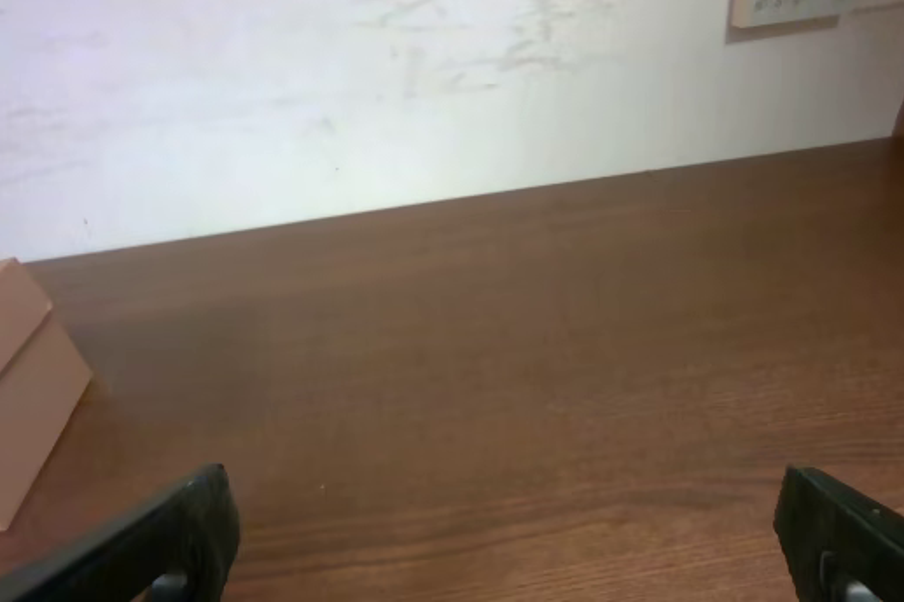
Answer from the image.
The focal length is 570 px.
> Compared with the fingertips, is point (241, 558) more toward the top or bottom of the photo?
bottom
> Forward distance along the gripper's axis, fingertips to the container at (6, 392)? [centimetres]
19.7
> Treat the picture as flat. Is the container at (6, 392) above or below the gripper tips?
above
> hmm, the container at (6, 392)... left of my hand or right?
left
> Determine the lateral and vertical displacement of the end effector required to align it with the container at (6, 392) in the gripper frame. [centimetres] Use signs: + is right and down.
-29.5, 12.2
